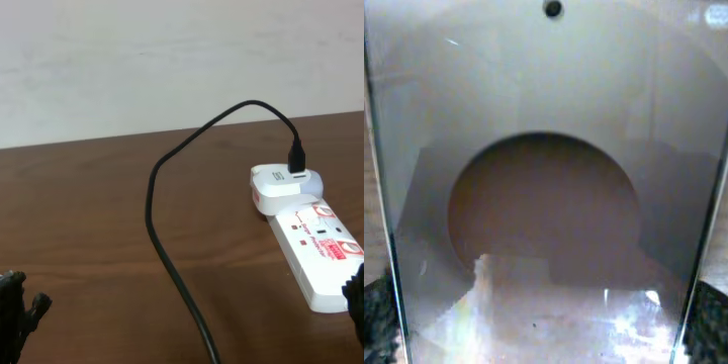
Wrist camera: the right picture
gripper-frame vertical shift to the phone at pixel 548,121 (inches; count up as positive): +2.1
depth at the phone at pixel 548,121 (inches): 2.8
